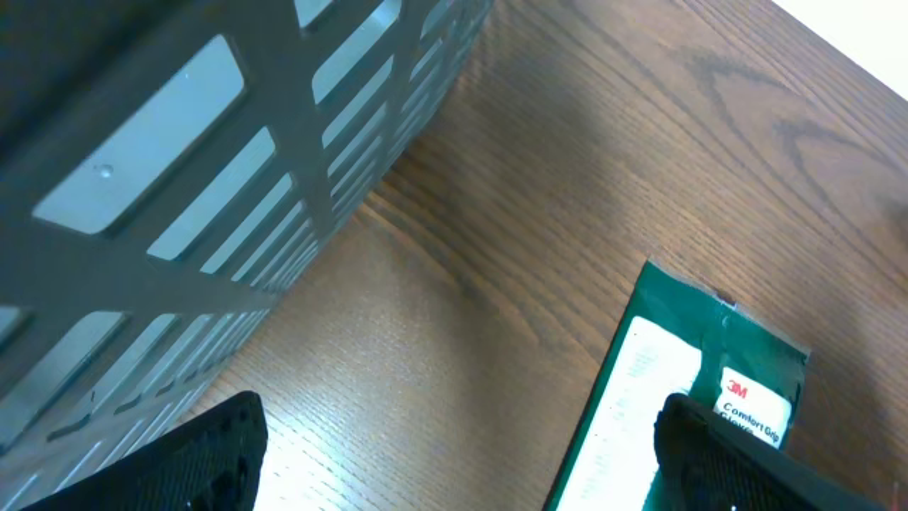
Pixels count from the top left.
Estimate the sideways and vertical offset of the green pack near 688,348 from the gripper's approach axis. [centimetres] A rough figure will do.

Right 15 cm, down 11 cm.

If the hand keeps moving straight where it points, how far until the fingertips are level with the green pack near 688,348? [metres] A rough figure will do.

0.17 m.

